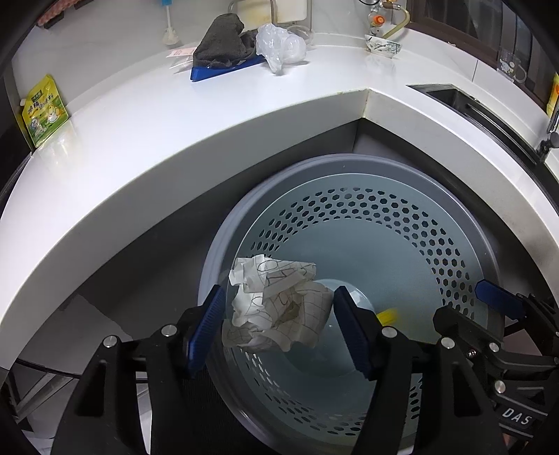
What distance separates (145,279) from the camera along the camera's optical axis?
14.8 cm

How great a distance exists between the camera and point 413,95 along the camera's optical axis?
17.0 cm

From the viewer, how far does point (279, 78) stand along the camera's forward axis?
168 millimetres

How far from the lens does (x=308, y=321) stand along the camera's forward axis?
0.335ft

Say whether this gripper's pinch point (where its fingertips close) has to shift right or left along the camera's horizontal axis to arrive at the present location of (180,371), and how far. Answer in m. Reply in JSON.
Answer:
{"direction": "left", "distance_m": 0.034}

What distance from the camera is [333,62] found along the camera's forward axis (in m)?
0.236

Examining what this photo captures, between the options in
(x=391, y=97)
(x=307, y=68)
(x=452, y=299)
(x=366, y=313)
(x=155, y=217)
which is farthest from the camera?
(x=307, y=68)

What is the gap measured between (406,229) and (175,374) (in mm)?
268

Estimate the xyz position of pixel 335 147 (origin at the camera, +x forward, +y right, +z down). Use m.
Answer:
(0.223, 0.063, -0.099)

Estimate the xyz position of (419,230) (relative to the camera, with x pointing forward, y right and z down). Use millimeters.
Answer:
(218, 167, -5)

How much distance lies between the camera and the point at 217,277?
13.4 cm

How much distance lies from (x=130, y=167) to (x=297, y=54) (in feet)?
0.775

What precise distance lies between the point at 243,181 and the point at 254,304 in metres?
0.099

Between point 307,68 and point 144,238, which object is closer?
point 144,238

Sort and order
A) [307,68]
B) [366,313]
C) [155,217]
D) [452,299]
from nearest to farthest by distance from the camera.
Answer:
1. [366,313]
2. [155,217]
3. [452,299]
4. [307,68]

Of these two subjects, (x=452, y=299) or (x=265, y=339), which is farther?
(x=452, y=299)

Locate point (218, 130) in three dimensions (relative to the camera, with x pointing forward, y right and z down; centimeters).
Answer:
(10.8, -3.5, -5.9)

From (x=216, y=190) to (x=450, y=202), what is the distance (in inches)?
8.77

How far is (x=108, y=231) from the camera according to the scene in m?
0.093

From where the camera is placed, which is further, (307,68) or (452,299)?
(307,68)

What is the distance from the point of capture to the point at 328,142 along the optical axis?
20.7 cm

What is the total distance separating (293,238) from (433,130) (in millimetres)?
192

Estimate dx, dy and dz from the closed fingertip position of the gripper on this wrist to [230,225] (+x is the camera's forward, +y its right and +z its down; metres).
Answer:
(0.022, -0.035, -0.041)

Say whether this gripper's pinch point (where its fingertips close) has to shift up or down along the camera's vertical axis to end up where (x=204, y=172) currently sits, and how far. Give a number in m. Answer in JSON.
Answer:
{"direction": "up", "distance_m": 0.072}

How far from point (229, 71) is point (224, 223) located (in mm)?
194

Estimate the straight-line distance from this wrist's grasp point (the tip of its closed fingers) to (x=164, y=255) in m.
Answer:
0.093

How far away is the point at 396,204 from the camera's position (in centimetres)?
21.9
